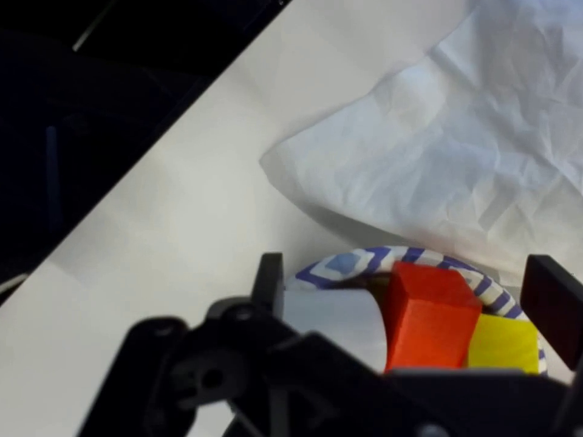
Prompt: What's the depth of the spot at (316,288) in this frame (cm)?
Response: 18.5

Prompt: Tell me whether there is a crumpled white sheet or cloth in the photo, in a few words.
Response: Yes, there is.

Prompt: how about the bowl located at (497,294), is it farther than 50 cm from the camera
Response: No.

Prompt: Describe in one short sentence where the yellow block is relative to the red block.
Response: The yellow block is next to the red block, on its right.

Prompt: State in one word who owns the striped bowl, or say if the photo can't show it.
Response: Unknown

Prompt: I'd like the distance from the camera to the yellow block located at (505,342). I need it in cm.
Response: 17.9

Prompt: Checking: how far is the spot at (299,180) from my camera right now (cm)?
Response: 21.2

